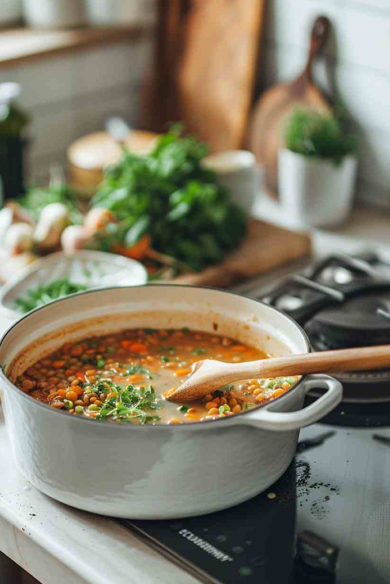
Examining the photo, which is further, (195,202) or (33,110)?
(33,110)

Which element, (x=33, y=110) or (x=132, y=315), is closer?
(x=132, y=315)

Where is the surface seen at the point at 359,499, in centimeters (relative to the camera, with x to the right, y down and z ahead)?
(16, 21, 88)

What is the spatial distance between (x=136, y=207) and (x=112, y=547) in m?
0.73

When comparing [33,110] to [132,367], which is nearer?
[132,367]

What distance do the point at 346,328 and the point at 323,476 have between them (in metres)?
0.25

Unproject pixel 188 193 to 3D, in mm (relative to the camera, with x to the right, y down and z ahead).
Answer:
(-10, -161, 1442)

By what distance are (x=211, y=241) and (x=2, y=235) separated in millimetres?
358

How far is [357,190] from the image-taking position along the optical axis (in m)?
1.78

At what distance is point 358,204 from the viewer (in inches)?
70.1

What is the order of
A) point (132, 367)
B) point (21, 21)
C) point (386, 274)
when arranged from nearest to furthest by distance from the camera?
point (132, 367) → point (386, 274) → point (21, 21)

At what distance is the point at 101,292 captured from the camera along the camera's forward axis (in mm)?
1034

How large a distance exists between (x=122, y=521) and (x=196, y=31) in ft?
4.34

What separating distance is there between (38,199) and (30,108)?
16.2 inches

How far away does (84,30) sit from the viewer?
1.95m

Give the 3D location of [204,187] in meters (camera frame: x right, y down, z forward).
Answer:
(0.02, -0.17, 1.47)

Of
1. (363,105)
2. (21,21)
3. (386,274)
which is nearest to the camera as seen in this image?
(386,274)

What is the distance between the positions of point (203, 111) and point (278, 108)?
0.20 metres

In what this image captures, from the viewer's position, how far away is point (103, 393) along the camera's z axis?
3.00 ft

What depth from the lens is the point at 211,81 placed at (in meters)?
1.89

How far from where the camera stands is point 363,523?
842mm

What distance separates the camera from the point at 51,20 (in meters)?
1.94

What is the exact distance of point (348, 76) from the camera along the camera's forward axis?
1703 mm
